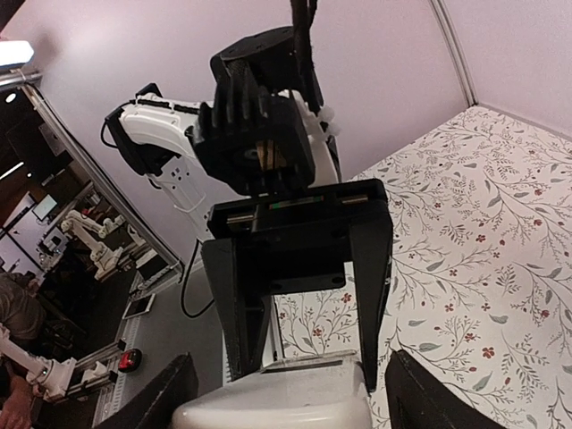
the spot at pixel 37,109 z-depth (cm)	59.1
distance camera to the spot at pixel 228,105 (cm)	9.3
the spot at pixel 107,97 z distance from camera (cm)	64.3
farther from lens, the spot at pixel 228,139 or the spot at pixel 461,19	spot at pixel 461,19
the spot at pixel 342,72 depth (cm)	70.2
line length the spot at pixel 228,105 to the spot at pixel 167,80 (cm)	68.6
